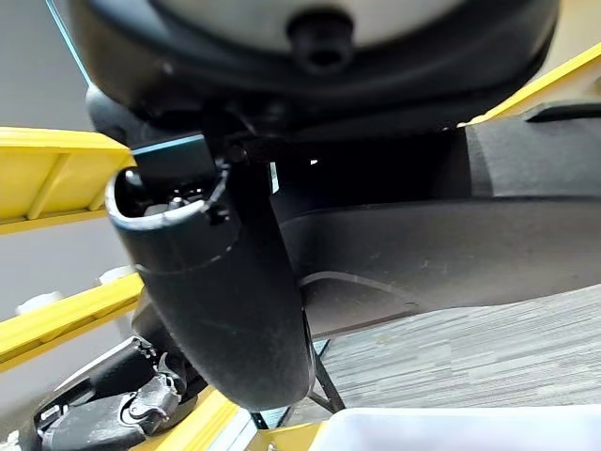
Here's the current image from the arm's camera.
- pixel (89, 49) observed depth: 3in
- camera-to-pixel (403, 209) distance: 5in
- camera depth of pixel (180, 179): 4in
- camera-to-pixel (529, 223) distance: 4in
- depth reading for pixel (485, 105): 3in
